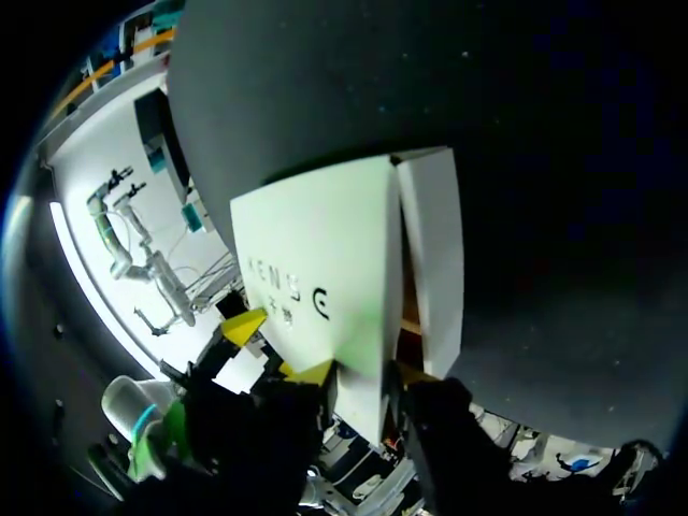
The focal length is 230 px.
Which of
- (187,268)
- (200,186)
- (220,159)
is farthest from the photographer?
(187,268)

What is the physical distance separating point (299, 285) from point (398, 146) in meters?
0.087

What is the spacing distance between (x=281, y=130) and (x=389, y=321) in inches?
6.05

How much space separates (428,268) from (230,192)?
1.112 feet

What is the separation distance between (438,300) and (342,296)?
0.131ft

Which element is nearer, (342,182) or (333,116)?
(342,182)

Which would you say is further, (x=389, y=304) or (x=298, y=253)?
(x=298, y=253)

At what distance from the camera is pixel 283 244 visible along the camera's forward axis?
122 millimetres

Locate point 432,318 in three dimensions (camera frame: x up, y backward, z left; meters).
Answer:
(-0.018, -0.090, -0.031)

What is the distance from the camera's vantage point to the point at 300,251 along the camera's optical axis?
108 millimetres

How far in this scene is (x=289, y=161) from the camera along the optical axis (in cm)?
15.3

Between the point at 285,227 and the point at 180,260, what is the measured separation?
308.3 cm

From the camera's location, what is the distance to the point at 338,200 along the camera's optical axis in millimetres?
80

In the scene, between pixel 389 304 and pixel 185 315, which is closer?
pixel 389 304

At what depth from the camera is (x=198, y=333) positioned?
8.716 feet

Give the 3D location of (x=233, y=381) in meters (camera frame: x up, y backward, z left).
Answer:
(-1.742, -3.003, 2.069)

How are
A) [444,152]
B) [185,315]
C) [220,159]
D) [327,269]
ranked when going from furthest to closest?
[185,315] → [220,159] → [327,269] → [444,152]

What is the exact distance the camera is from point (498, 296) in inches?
4.03

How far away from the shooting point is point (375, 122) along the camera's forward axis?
9.0 centimetres

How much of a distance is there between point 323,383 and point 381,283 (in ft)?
0.156

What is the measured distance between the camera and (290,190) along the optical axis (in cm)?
10.5

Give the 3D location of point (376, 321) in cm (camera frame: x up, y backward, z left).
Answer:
(-1.7, -8.2, -0.7)

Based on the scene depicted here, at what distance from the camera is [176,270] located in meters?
2.210
